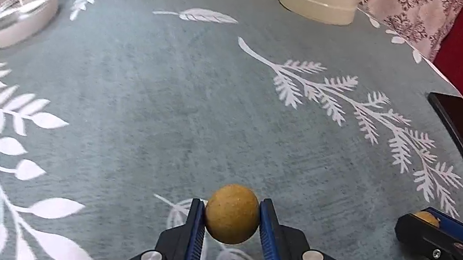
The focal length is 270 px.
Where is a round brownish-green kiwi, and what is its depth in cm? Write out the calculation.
Location: (233, 206)
Edges: (232, 184), (232, 244)
Size in the image = 244 − 184 = 60 px
True size ≈ 2.7 cm
Distance = focal length × true size / size in the image = 270 × 2.7 / 60 = 12.2 cm
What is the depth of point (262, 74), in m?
0.244
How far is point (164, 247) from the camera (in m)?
0.089
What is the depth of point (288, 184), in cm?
17.2
